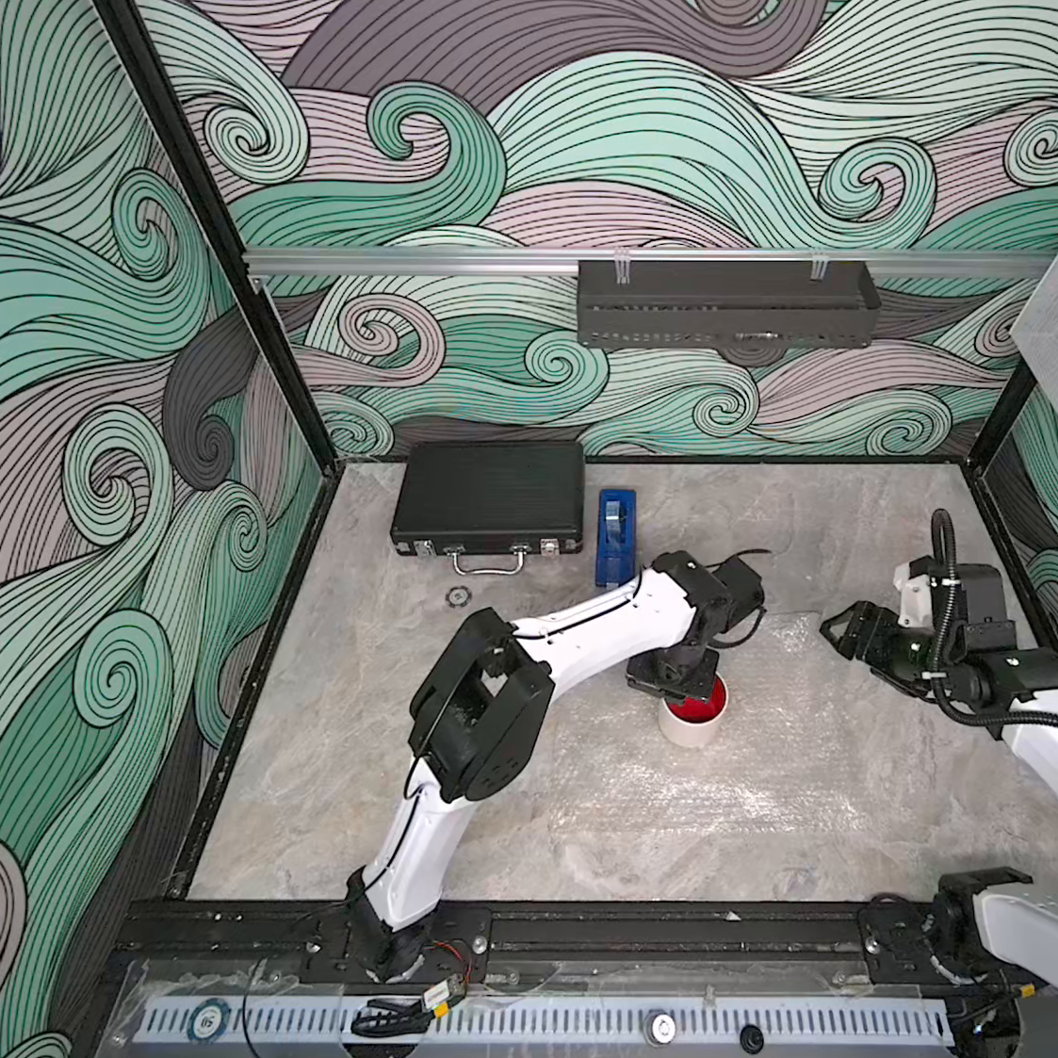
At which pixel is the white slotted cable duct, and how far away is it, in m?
(461, 1022), 0.708 m
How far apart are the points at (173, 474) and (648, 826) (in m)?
0.735
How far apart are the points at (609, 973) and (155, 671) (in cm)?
63.6
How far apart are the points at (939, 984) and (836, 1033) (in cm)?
12.2
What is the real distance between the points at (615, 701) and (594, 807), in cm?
14.3
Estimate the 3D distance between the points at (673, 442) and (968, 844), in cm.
75.7
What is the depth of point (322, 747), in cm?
90.1
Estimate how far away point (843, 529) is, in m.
1.141
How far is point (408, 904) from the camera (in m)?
0.622
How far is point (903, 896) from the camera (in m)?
0.776
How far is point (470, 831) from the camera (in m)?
0.831
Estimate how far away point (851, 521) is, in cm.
114.9
